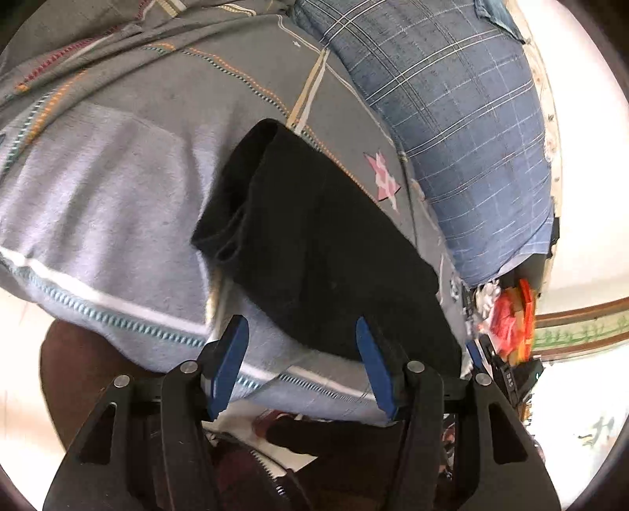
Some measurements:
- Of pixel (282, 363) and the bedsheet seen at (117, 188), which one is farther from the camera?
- pixel (282, 363)
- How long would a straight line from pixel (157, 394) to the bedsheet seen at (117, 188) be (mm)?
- 107 millimeters
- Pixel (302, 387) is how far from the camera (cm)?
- 17.3 centimeters
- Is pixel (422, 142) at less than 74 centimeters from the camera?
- yes
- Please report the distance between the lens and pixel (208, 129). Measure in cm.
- 13.7 centimeters
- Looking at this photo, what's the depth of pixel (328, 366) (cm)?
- 19.3 centimeters
